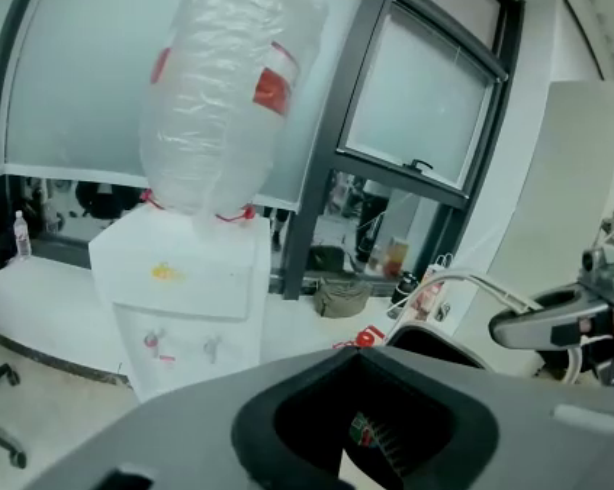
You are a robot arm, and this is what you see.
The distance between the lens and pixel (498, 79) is 778 mm.
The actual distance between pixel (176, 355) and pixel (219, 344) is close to 112 mm.
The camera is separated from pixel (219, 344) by 427 mm.
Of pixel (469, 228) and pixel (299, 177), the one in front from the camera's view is pixel (299, 177).
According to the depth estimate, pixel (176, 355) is 430 mm from the camera.
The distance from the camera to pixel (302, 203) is 895 mm.
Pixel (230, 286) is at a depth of 351 mm.
